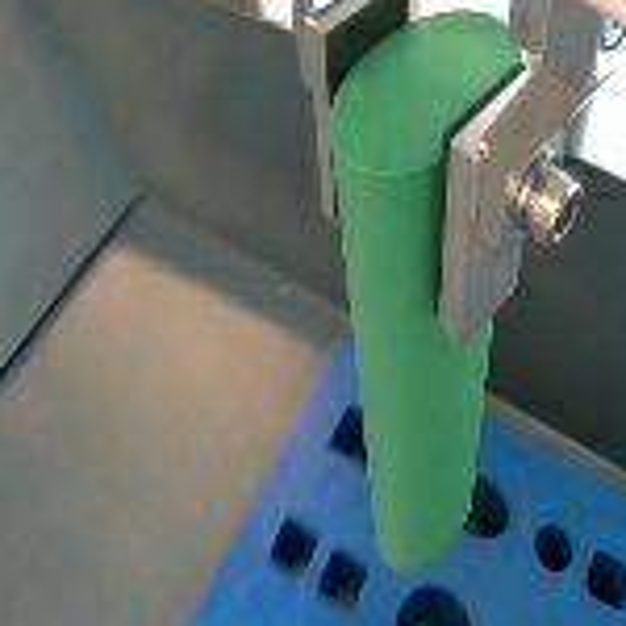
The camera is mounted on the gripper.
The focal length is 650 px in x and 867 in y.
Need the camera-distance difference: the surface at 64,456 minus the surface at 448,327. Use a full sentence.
The difference in camera distance, the surface at 64,456 minus the surface at 448,327, is 336 mm.
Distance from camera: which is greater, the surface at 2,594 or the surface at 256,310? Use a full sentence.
Of the surface at 2,594 and the surface at 256,310, the more remote from the camera is the surface at 256,310.
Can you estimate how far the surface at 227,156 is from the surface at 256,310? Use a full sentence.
The estimated distance from the surface at 227,156 to the surface at 256,310 is 91 mm.
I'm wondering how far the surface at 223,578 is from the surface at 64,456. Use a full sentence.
A string stretched from the surface at 64,456 to the surface at 223,578 would measure 163 mm.
